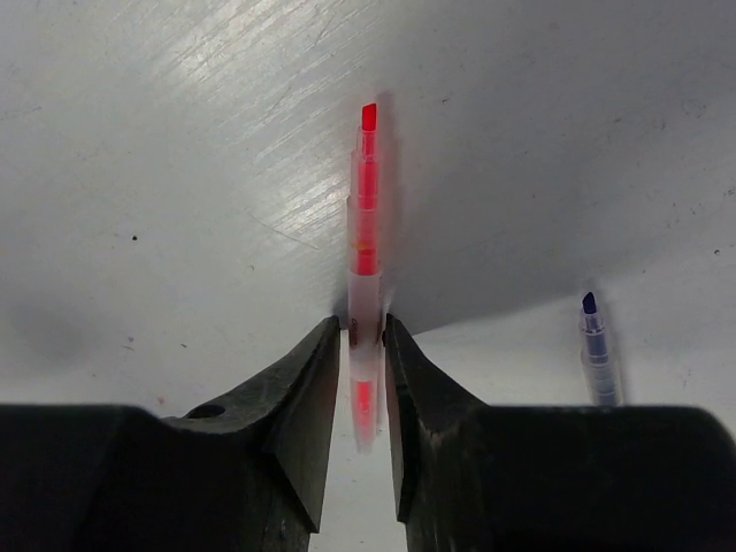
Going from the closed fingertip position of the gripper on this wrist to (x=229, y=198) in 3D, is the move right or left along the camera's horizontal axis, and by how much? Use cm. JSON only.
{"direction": "left", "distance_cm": 3.6}

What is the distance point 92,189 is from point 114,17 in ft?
0.170

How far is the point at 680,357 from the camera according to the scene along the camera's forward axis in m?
0.138

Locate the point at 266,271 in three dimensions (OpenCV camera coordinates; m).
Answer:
(-0.035, 0.000, 0.142)

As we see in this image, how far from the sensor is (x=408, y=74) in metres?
0.098

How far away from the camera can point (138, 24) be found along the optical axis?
10.0 cm

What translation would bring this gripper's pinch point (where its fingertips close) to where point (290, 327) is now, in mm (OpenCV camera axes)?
(-25, 0, 8)

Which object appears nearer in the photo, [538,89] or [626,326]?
[538,89]

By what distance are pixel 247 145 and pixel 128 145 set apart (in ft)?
0.113

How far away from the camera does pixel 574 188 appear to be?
109mm

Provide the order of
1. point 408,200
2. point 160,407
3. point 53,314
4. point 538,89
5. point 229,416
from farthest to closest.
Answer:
1. point 160,407
2. point 53,314
3. point 408,200
4. point 538,89
5. point 229,416

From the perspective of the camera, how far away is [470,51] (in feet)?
0.306

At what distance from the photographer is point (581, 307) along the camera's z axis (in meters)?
0.132

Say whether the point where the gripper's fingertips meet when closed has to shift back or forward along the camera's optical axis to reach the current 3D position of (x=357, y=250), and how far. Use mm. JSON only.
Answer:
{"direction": "back", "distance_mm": 21}

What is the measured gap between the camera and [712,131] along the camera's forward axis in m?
0.096

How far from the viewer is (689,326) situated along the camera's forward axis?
130mm

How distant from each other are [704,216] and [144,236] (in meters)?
0.155

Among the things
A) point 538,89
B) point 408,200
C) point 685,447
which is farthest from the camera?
point 408,200

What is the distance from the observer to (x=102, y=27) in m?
0.102

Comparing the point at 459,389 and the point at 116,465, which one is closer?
the point at 116,465

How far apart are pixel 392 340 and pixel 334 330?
2.2cm

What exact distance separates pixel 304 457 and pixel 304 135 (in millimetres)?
75

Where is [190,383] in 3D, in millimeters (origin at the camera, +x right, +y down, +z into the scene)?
(-79, 47, 191)

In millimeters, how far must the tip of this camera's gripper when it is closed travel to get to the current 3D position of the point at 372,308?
12

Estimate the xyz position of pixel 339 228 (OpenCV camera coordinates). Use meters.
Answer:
(-0.010, -0.013, 0.127)

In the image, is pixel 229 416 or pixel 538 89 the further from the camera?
pixel 538 89

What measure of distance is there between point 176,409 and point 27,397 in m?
0.084
